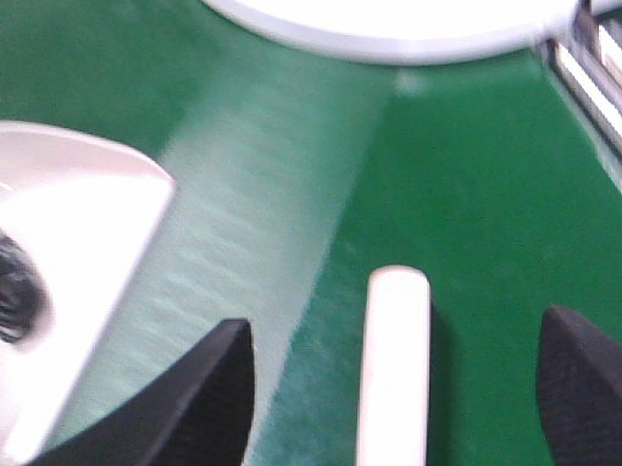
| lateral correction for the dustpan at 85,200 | left |
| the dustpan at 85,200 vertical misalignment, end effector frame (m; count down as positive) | 0.094 |
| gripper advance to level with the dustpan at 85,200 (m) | 0.342 |
